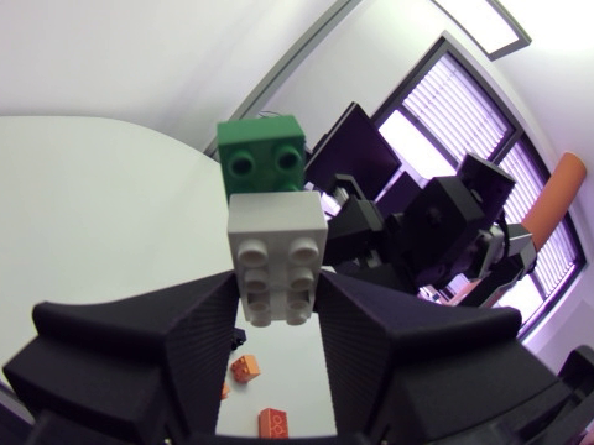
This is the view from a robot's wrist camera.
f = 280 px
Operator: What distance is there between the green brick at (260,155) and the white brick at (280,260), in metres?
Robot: about 0.036 m
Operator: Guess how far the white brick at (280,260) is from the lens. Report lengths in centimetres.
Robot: about 9.6 cm
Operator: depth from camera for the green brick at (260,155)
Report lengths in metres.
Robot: about 0.090 m
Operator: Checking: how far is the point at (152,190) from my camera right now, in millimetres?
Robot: about 533 mm
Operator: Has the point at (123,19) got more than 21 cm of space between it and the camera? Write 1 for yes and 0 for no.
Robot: 1
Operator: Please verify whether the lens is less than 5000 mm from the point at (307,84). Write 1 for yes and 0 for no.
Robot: 1
